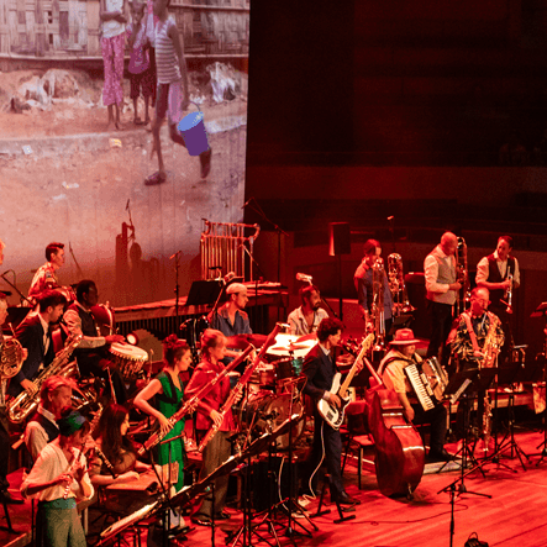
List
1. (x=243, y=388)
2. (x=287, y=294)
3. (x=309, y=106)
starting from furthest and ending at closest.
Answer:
(x=309, y=106) > (x=287, y=294) > (x=243, y=388)

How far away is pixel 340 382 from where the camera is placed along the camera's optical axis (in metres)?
9.60

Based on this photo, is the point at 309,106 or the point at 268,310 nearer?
the point at 268,310

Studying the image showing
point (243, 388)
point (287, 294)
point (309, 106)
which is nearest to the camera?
point (243, 388)

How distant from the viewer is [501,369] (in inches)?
410

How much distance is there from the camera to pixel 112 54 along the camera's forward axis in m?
14.1

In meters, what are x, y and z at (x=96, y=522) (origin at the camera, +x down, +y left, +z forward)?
(1.70, 1.21, 8.78)

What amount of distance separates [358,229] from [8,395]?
29.1ft

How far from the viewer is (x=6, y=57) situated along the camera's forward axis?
43.1ft

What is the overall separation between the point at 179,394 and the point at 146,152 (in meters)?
6.67

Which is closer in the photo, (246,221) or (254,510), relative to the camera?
(254,510)

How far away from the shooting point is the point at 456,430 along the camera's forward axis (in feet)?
37.9

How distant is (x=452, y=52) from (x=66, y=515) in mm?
15135

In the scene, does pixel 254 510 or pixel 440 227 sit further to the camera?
pixel 440 227

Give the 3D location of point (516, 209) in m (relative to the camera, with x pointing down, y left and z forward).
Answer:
(-0.89, -3.37, 17.55)

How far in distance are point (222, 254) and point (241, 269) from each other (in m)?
0.29

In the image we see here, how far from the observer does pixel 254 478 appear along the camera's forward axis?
930cm

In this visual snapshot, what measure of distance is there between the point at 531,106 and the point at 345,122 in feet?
9.79

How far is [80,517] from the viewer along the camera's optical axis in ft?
25.1

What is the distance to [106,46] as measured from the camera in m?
14.0

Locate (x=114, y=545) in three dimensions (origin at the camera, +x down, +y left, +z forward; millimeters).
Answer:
(1793, 1050, 8477)

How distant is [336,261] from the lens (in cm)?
1606

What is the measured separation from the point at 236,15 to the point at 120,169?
8.40 ft
